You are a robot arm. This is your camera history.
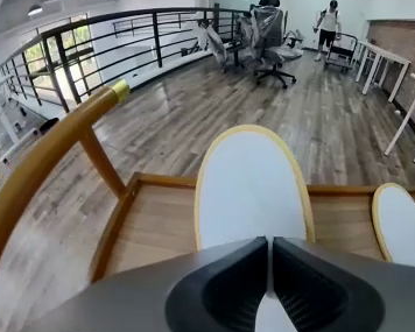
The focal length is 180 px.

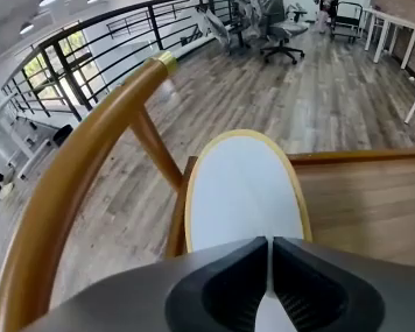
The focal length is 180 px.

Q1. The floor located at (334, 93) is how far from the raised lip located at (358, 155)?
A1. About 1.68 m.

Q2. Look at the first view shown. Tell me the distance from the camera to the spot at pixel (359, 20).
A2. Its depth is about 2.68 m.

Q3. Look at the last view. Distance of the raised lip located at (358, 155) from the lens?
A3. The camera is 0.16 m from the raised lip located at (358, 155).

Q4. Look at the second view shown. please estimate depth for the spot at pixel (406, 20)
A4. I'd say 1.05 m.

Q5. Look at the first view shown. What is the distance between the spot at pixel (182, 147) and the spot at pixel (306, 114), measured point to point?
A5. My estimate is 1.28 m.

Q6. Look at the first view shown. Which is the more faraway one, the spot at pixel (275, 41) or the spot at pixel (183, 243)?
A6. The spot at pixel (275, 41) is more distant.

